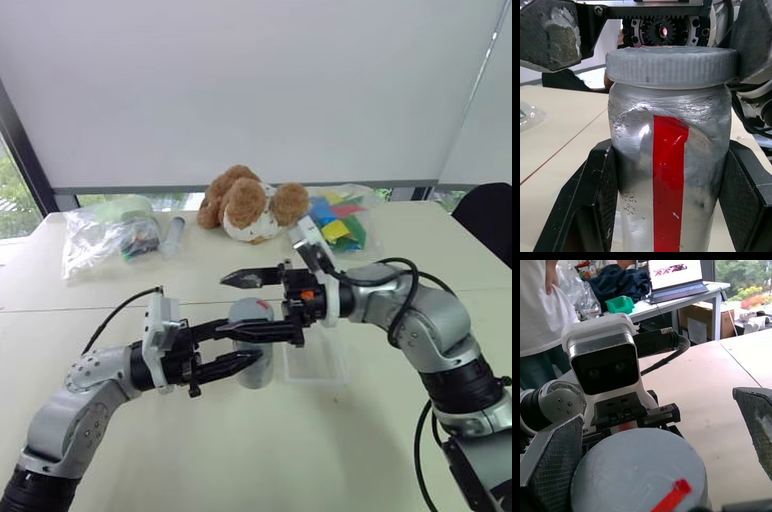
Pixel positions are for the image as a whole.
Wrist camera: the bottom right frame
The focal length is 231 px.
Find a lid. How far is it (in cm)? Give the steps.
Location: (638, 478)
Opposite edges: (571, 484), (704, 466)
Apparent span = sqrt((704 - 571)^2 + (484 - 466)^2) = 134 px
Real span: about 4.8 cm
Depth = focal length * real span / apparent span = 231 * 4.8 / 134 = 8.3 cm
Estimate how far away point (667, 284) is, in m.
1.391
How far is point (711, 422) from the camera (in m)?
0.377
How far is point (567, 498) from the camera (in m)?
0.078
